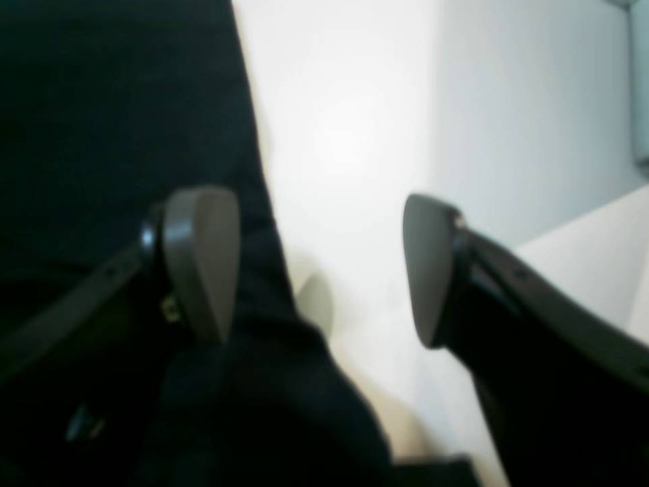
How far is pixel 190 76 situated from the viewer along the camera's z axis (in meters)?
0.14

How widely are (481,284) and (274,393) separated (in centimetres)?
7.7

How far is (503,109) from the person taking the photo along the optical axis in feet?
0.61

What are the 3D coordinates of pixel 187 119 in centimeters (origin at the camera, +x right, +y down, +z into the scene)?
(-5.3, -4.8, 14.2)

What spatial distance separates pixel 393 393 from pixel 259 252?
0.267 ft

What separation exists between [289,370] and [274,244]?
0.05 metres

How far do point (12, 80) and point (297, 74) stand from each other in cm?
10.3

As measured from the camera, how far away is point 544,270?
0.604 ft

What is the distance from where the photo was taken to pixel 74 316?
6.4 cm

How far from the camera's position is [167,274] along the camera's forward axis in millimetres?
79

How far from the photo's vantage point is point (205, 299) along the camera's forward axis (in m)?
0.08

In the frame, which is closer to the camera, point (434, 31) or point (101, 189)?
point (101, 189)

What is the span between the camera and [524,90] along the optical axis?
7.59 inches

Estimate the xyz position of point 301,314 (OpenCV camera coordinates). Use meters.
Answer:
(-0.009, 0.028, 0.144)

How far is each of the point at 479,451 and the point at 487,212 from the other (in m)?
0.11

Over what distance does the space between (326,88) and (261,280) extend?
0.09 meters

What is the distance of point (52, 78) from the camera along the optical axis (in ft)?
0.43

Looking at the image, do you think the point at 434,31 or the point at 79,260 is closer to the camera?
the point at 79,260

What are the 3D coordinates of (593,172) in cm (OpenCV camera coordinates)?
(14.5, -3.8, 20.1)

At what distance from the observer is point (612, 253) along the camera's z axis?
199 mm

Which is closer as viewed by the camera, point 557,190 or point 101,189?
point 101,189
